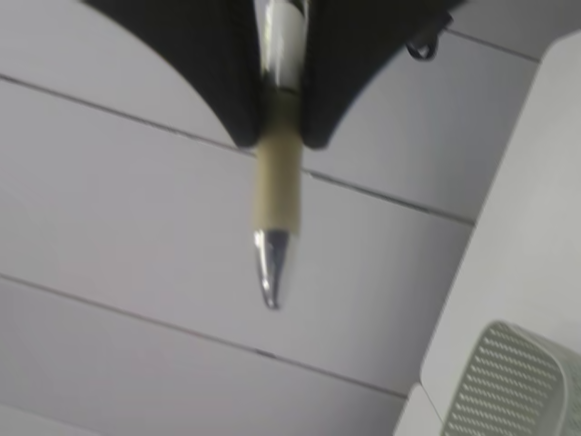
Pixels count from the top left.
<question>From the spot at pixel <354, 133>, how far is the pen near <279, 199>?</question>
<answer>~87 centimetres</answer>
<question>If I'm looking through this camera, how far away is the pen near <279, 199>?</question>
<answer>~10 centimetres</answer>
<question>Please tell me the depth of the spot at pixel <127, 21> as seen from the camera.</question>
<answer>~7 centimetres</answer>
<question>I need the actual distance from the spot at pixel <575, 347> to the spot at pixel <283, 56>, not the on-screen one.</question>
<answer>~48 centimetres</answer>
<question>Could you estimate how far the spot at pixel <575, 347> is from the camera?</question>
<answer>~46 centimetres</answer>
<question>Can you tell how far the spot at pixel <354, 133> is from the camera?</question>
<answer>~94 centimetres</answer>
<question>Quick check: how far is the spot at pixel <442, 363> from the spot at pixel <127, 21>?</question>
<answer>~78 centimetres</answer>
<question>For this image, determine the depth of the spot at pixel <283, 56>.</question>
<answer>~11 centimetres</answer>
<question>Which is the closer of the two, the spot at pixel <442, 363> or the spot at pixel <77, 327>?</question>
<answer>The spot at pixel <442, 363></answer>
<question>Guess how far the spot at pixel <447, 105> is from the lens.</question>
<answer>~94 centimetres</answer>
